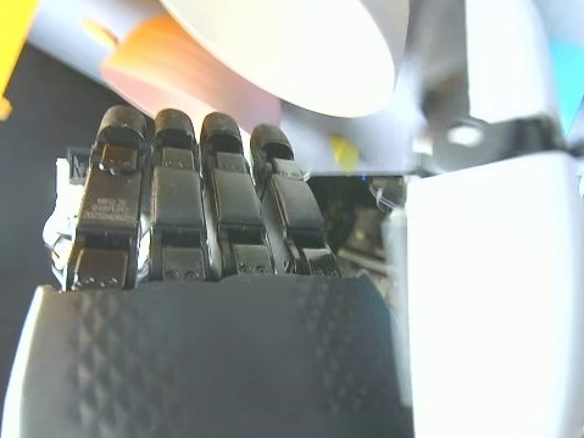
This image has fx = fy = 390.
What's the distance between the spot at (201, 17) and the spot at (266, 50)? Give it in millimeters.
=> Best guess: 38 millimeters.
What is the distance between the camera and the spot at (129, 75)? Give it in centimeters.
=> I'd estimate 28.2 centimeters.
